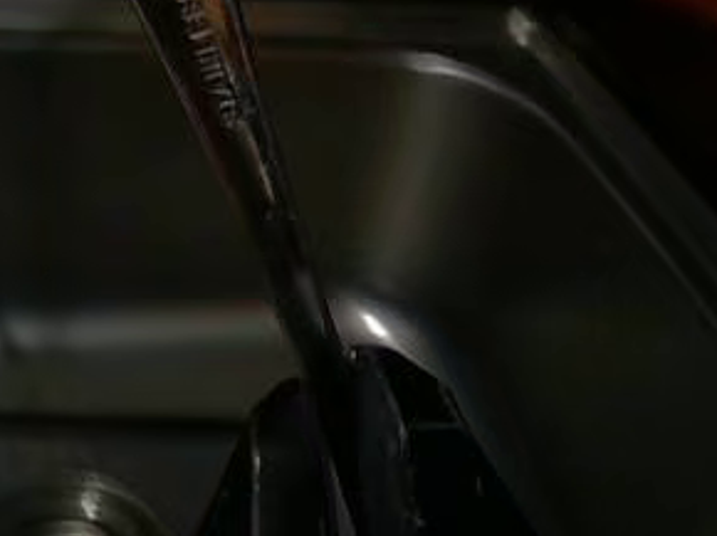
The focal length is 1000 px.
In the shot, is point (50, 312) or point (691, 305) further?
point (50, 312)

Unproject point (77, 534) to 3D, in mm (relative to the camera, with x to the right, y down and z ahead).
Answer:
(-144, 137, 506)

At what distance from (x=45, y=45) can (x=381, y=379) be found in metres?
0.403

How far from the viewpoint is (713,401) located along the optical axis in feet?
1.261

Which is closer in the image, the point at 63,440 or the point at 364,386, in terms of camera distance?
the point at 364,386

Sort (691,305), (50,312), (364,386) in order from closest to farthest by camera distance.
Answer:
(364,386) < (691,305) < (50,312)

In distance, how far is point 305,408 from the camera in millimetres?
93

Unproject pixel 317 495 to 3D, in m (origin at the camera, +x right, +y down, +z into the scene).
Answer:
(-0.004, 0.019, 0.084)

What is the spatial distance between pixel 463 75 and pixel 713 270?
0.554 feet

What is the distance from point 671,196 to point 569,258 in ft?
0.179

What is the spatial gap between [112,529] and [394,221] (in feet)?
0.735

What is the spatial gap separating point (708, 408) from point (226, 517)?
0.336 m

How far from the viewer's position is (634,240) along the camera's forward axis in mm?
437

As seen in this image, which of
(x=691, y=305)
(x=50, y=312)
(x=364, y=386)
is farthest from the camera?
(x=50, y=312)

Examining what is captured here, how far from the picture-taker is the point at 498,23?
1.771 feet

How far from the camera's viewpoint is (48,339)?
0.558 metres

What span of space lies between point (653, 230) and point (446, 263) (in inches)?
5.88

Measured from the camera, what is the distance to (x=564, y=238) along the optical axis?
480mm

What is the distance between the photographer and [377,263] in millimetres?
581

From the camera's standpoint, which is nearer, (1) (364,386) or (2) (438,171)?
(1) (364,386)

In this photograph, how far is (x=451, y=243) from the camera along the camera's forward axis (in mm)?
551

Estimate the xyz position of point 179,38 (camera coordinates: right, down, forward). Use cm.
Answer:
(-1.5, -1.9, 8.3)

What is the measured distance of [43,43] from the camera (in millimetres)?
452
